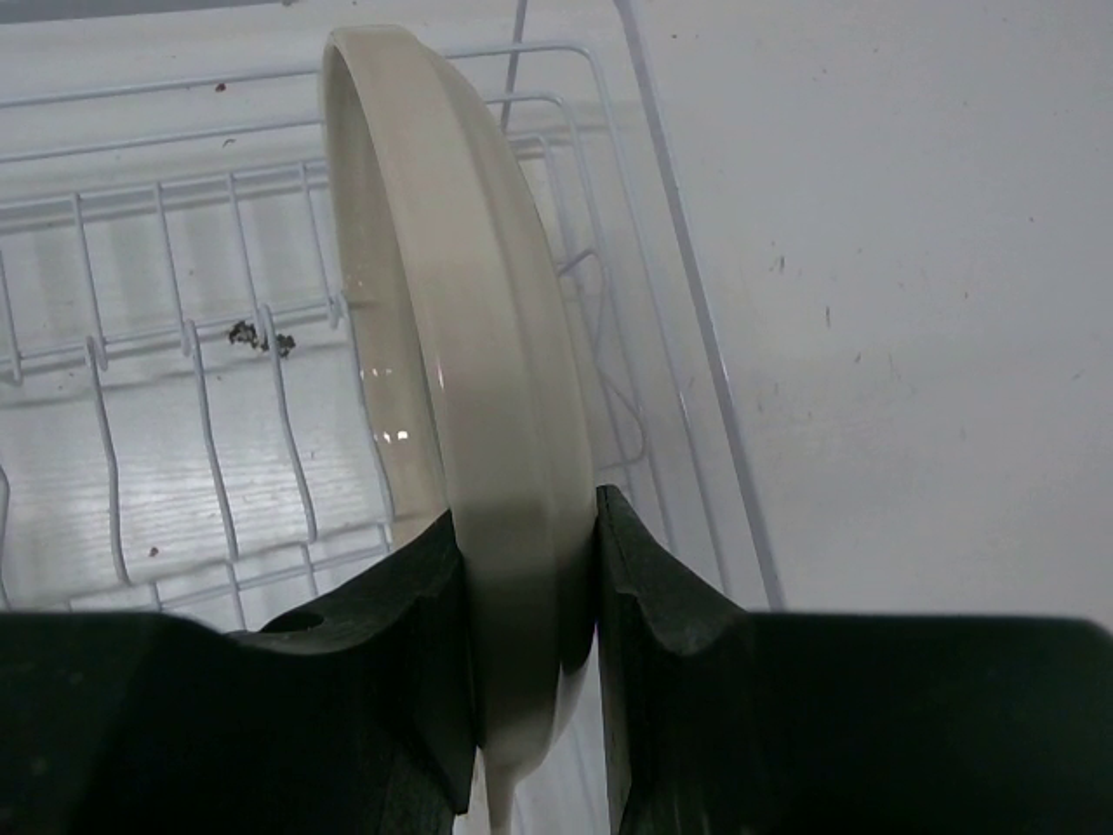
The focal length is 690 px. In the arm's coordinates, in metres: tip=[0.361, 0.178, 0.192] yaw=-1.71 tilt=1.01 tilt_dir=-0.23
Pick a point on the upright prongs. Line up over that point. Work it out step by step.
Upright prongs: pixel (209, 435)
Where the gripper would land: (545, 500)
Offset right in the image ~ -0.131 m
Offset up in the image ~ 0.027 m
Image right, in the arm's axes = (cos(yaw), sin(yaw)) = (cos(-1.71), sin(-1.71)) = (-0.139, -0.990)
Image up, in the arm's axes = (-sin(yaw), cos(yaw)) = (0.990, -0.139)
Move = offset right * image right + offset up * image up = -0.131 * (-0.139, -0.990) + 0.027 * (0.990, -0.139) = (0.045, 0.126) m
Target = tip + move = (0.361, 0.178) + (0.045, 0.126) = (0.406, 0.304) m
Distance to move = sqrt(0.045**2 + 0.126**2) = 0.134 m
Already lined up (within 0.02 m)? 0.134 >= 0.02, so no
